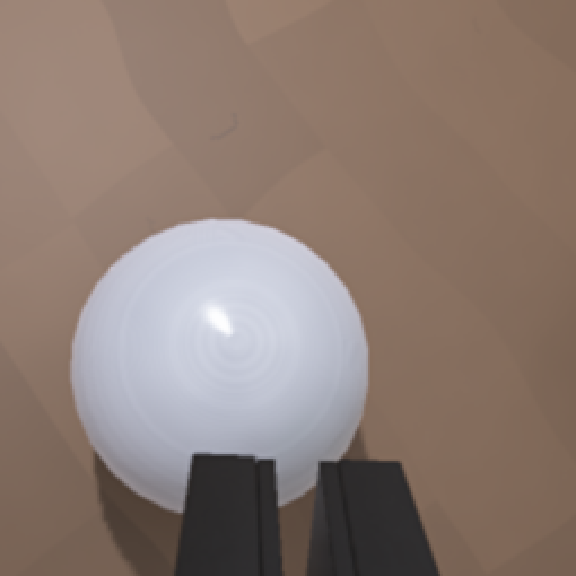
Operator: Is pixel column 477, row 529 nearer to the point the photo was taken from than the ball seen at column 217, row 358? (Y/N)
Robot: N
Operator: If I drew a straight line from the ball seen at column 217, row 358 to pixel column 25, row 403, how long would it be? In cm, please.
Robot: 6.8 centimeters
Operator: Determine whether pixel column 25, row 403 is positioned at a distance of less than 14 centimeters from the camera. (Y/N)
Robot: N
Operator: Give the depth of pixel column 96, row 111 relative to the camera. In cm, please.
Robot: 21.3 centimeters
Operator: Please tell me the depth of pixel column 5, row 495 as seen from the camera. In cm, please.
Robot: 19.0 centimeters
